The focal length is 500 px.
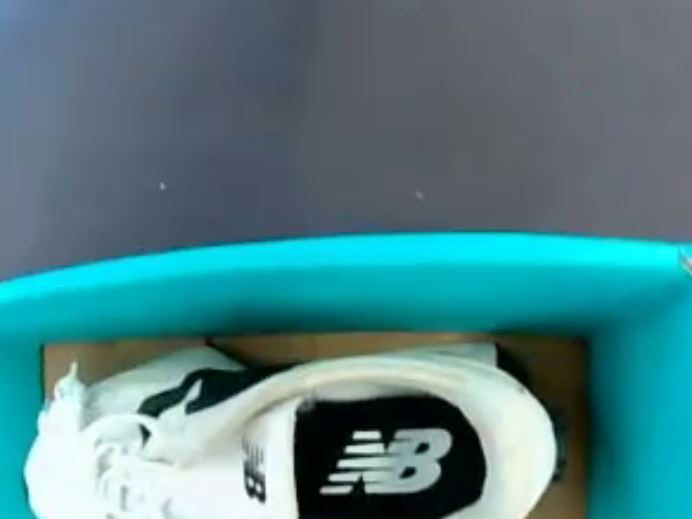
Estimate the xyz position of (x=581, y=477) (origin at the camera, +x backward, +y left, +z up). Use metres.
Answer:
(-0.222, -0.121, -0.113)

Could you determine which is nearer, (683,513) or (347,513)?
(683,513)

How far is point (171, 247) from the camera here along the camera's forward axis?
1.016 ft

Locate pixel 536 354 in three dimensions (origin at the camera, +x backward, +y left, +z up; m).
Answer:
(-0.243, -0.099, -0.048)

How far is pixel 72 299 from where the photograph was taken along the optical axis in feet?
0.571

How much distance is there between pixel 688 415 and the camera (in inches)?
4.68

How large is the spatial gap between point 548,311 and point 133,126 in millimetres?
313

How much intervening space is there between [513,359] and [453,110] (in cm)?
15.3

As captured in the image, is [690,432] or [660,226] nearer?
[690,432]

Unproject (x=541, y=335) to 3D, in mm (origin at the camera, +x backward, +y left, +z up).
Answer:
(-243, -101, -38)

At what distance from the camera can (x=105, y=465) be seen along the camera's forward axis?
0.193 meters

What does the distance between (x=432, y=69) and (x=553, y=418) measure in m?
0.223

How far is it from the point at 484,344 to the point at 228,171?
191 millimetres

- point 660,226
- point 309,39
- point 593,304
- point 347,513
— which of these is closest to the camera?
point 593,304

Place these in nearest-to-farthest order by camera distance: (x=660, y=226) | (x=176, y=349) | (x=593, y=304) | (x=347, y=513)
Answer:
1. (x=593, y=304)
2. (x=347, y=513)
3. (x=660, y=226)
4. (x=176, y=349)

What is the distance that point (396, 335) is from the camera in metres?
0.259

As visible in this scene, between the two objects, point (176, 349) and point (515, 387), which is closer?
point (515, 387)

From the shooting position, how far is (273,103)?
1.049ft

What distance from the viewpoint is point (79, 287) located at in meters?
0.156

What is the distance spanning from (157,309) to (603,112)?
0.883 ft

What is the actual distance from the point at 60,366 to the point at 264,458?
0.229 metres

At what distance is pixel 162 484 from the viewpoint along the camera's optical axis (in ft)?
0.579

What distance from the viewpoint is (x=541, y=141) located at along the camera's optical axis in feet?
0.910
